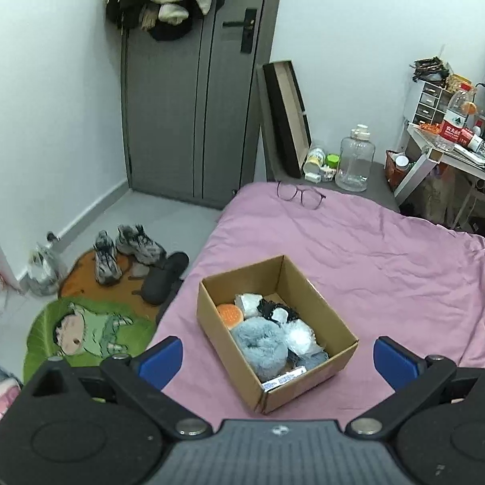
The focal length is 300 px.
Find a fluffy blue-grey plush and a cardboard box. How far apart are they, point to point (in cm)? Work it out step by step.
Fluffy blue-grey plush: at (259, 341), depth ≈ 41.1 cm
Cardboard box: at (314, 372), depth ≈ 36.5 cm
Gap in the image plane ≈ 7.9 cm
Depth gap = 41.1 − 36.5 = 4.6 cm
Total distance = √(gap in the image plane² + depth gap²) = √(7.9² + 4.6²) = 9.1 cm
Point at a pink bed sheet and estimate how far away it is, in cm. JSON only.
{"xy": [402, 273], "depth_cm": 65.5}
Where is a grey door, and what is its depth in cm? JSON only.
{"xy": [194, 101], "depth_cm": 123.4}
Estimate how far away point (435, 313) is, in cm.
56.4
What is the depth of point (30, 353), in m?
0.769
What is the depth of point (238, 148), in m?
1.359
